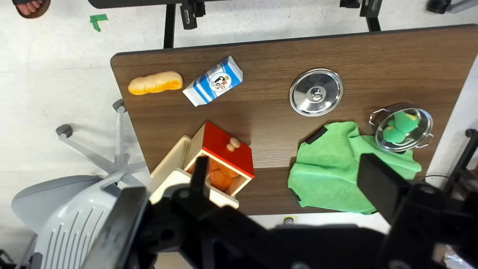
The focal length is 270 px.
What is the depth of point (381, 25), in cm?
106.2
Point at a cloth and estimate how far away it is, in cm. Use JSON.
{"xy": [328, 172], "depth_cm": 60.0}
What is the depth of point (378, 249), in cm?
8.6
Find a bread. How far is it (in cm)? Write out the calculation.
Pixel: (155, 83)
Edges: (128, 87), (182, 78)
Size in the image = sqrt((182 - 128)^2 + (87 - 78)^2) = 55 px
Actual size ≈ 10.4 cm
Distance from the camera = focal length * actual size / size in the image = 270 * 10.4 / 55 = 51.1 cm
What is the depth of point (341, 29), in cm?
105.9
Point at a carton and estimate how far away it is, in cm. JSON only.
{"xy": [218, 82], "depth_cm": 46.3}
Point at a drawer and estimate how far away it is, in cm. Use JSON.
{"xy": [241, 158], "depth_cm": 53.8}
